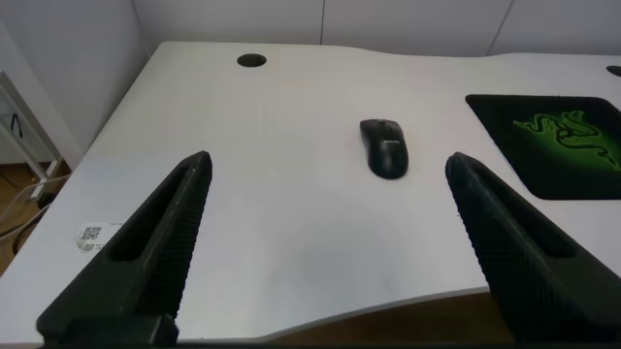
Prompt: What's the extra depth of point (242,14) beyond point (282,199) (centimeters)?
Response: 29.7

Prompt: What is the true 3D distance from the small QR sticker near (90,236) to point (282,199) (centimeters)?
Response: 21.1

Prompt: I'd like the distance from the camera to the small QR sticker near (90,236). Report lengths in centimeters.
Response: 33.1

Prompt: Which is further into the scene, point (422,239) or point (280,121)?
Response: point (280,121)

